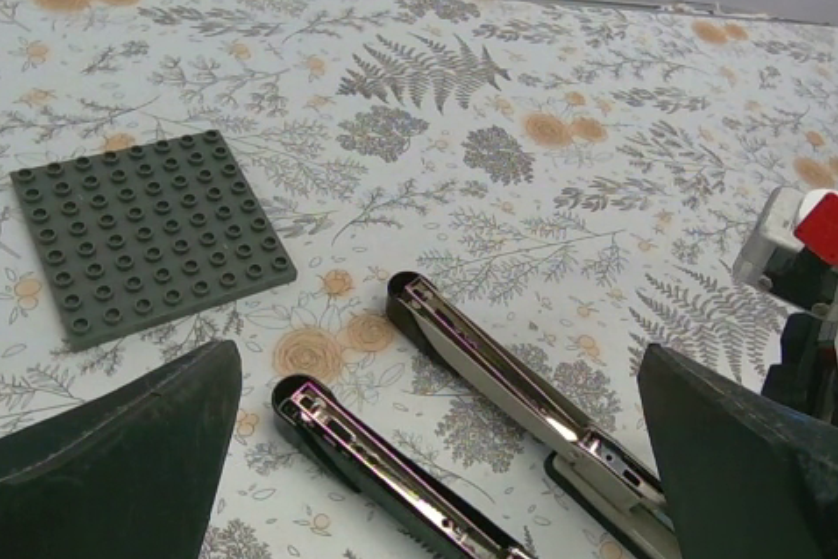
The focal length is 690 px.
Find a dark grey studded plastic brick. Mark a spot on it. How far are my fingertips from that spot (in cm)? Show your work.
Where the fingertips would meet: at (440, 361), depth ≈ 14.9 cm
Dark grey studded plastic brick: at (151, 235), depth ≈ 40.0 cm
Ahead = object depth - fingertip depth = 40.0 - 14.9 = 25.1 cm
Right of the fingertips ≈ -17.1 cm
Down from the fingertips ≈ -4.3 cm
Straight-line distance = √(ahead² + right² + down²) = √(25.1² + (-17.1)² + (-4.3)²) = 30.7 cm
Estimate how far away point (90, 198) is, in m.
0.41
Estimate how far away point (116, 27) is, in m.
0.51
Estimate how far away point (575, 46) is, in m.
0.65
